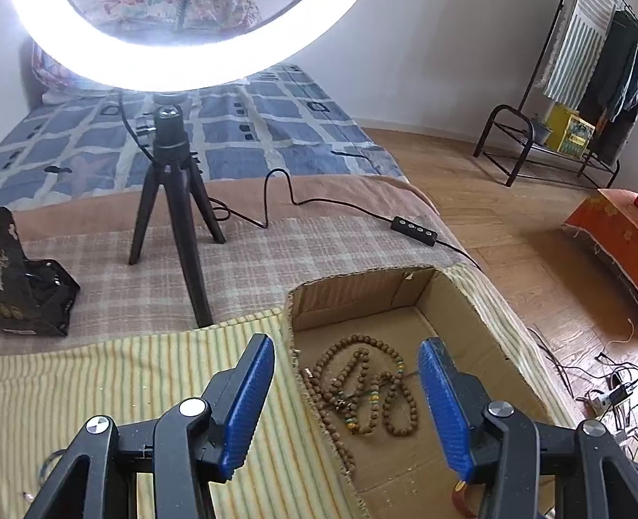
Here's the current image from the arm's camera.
How far back from the lens is pixel (214, 484)? Roughly is fine. Write numbers in words.
=> Two hundred two millimetres
How far back from the lens is pixel (188, 420)? Roughly is fine. Write numbers in words.
=> Seventy millimetres
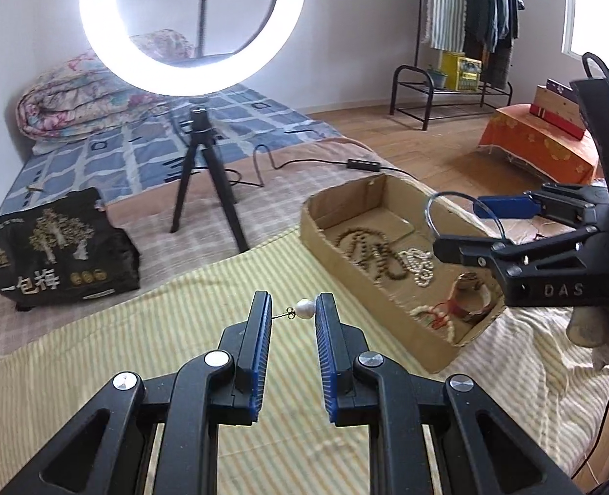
How far back from the lens is pixel (469, 355)? Roughly is fine. Write numbers in words.
=> Two hundred eighty-four millimetres
How far back from the lens is pixel (321, 55)? Roughly is fine. Write numbers in words.
=> One thousand six hundred seventeen millimetres
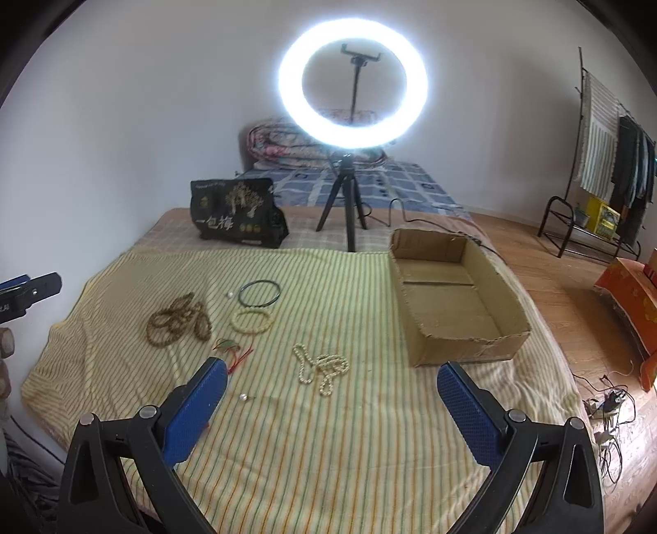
How far back from the lens is pixel (486, 135)? Roughly is fine. Write numbers in words.
=> One thousand three hundred eleven millimetres
How far back from the lens is pixel (198, 394)? Roughly is fine. Write numbers in words.
=> Seventy-five millimetres
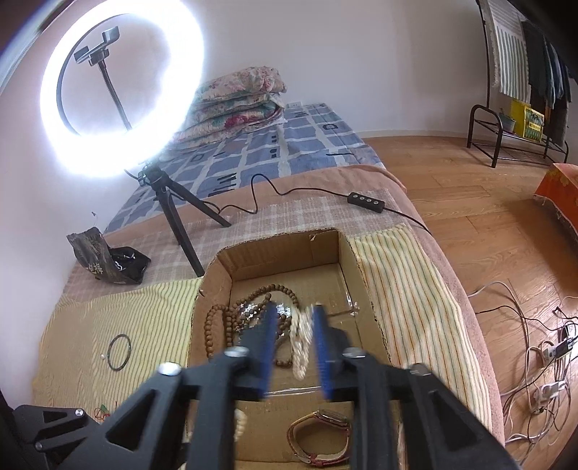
How far back from the lens is pixel (388, 147)? Roughly is fine. Write numbers in words.
=> One thousand two hundred forty-nine millimetres
How far back from the lens is pixel (140, 311)? Roughly is fine. Write numbers in words.
=> Three hundred twelve millimetres
